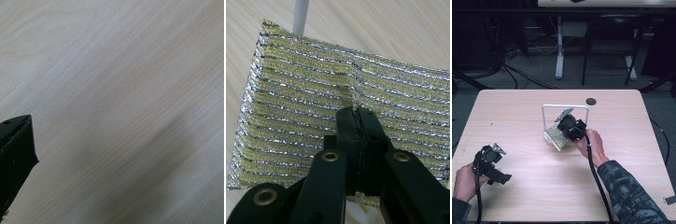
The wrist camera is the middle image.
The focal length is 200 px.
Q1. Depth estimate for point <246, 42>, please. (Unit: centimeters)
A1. about 19.1cm

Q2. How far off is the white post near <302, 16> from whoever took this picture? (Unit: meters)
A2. about 0.124m

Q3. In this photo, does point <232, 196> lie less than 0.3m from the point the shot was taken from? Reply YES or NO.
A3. YES

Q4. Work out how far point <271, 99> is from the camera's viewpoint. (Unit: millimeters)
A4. about 113mm

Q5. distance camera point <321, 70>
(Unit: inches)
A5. about 4.7in

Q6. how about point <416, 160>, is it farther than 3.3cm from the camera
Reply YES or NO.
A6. YES

